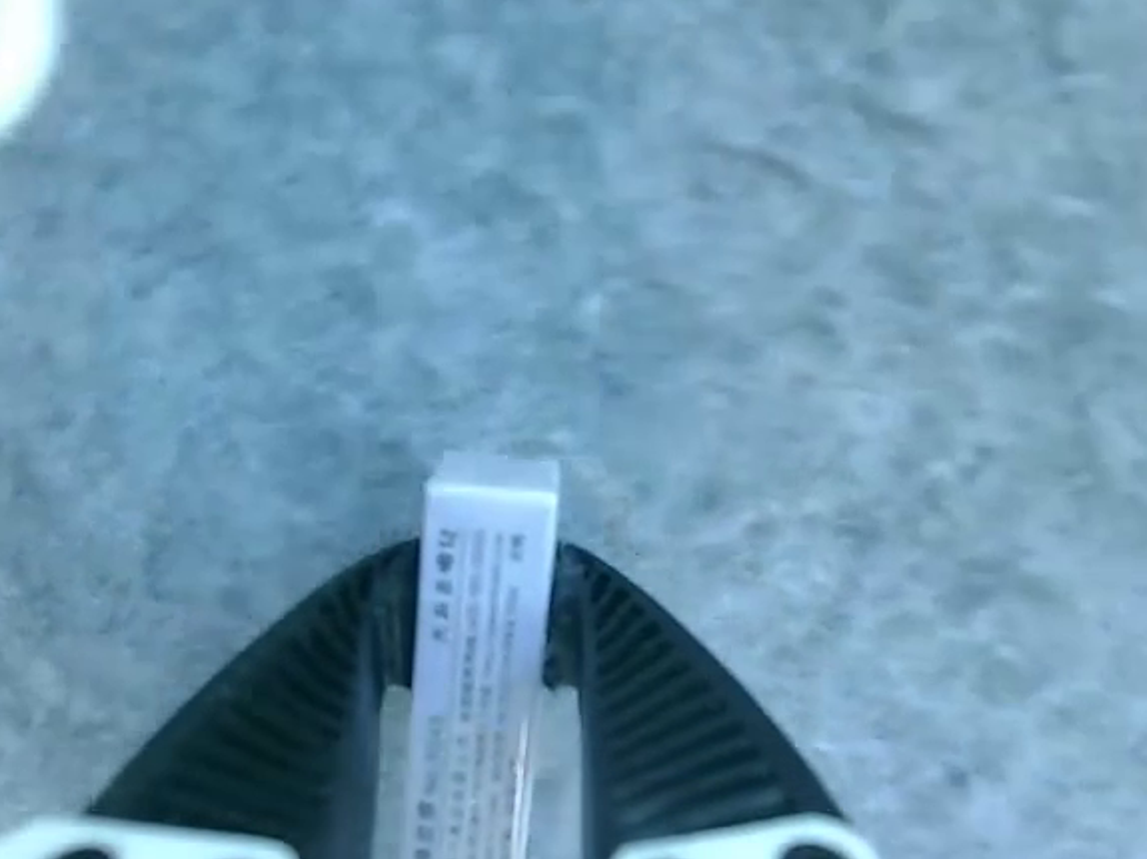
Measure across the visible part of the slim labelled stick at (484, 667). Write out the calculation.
Real size ≈ 1.7 cm
Edges: (414, 662), (542, 672)
Size in the image = √((542 - 414)² + (672 - 662)²) = 128 px
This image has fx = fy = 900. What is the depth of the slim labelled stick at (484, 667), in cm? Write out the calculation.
Depth = focal length · real size / size in the image = 900 · 1.7 / 128 = 12.0 cm
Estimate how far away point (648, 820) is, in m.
0.08
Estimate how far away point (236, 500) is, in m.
0.14
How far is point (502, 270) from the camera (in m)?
0.14
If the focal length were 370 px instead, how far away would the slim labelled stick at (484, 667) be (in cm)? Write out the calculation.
Depth = focal length · real size / size in the image = 370 · 1.7 / 128 = 4.9 cm
